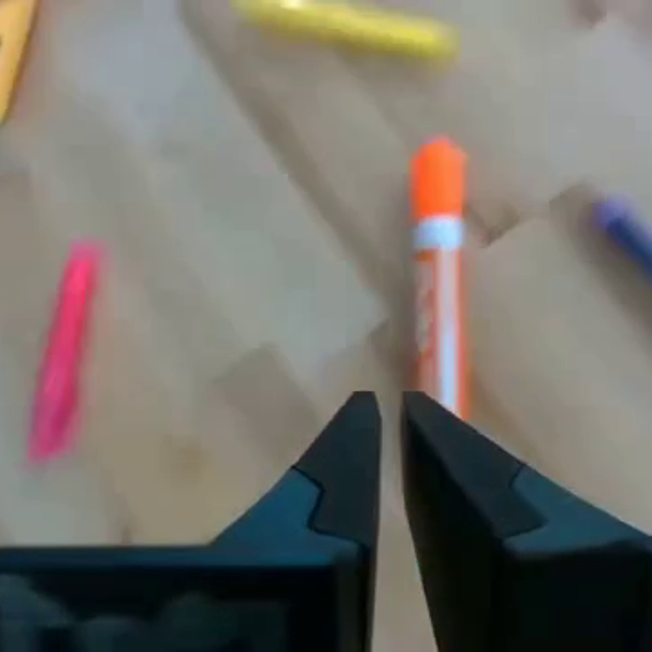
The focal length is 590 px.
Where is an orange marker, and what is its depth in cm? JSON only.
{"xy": [441, 162], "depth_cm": 21.5}
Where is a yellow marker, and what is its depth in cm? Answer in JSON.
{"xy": [2, 51], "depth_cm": 23.7}
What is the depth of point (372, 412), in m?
0.093
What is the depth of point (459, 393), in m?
0.213
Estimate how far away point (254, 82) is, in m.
0.236
